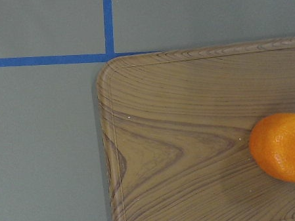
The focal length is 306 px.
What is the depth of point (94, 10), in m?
0.359
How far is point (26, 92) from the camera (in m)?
0.352
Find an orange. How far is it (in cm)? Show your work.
Pixel: (286, 146)
Opposite edges: (283, 113), (283, 181)
Size in the image = 181 - 113 = 68 px
True size ≈ 6.9 cm
Depth = focal length * true size / size in the image = 306 * 6.9 / 68 = 31.1 cm
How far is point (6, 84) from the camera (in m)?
0.352
